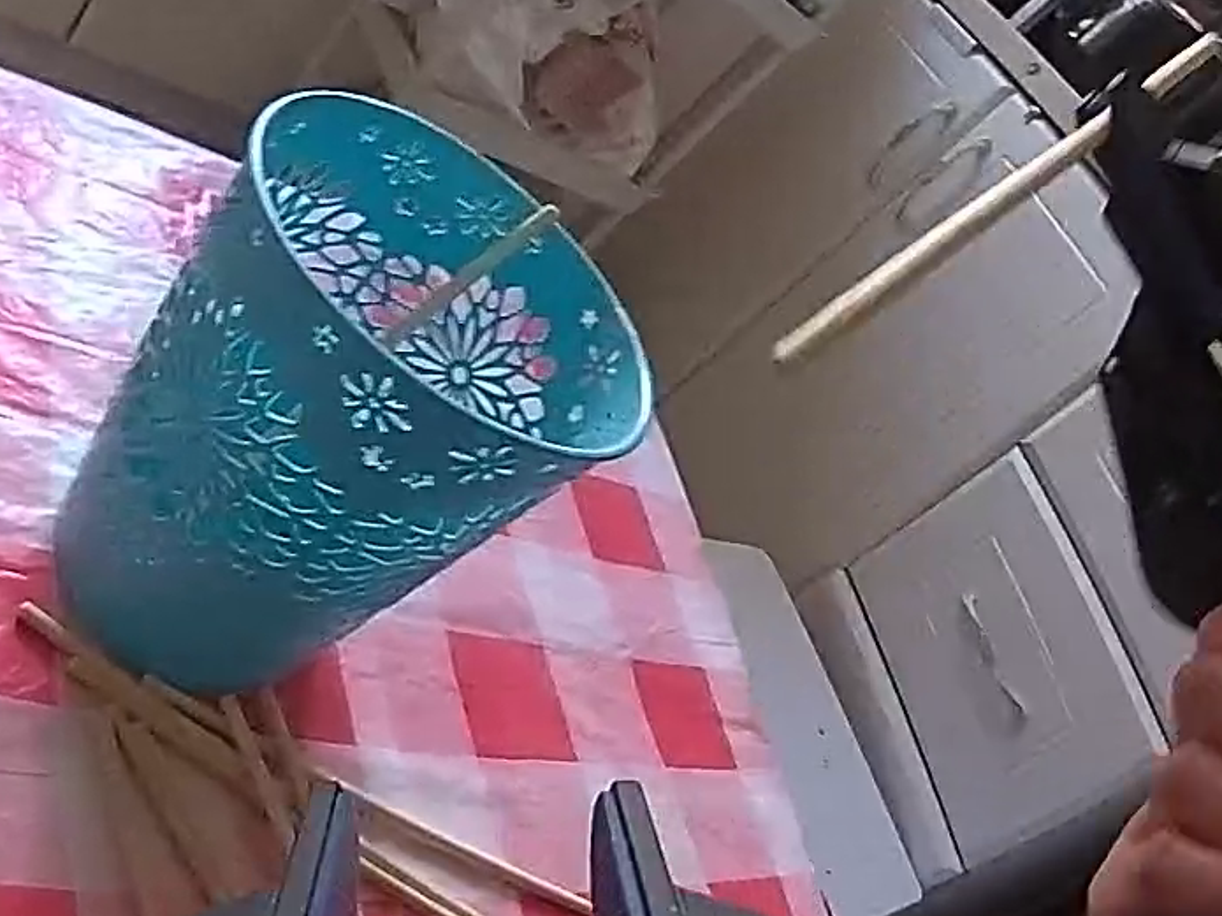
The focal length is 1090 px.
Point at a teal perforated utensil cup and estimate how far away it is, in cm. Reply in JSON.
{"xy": [276, 473], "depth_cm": 26.3}
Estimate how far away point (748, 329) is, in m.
1.24
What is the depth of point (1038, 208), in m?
0.95
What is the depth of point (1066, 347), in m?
0.91
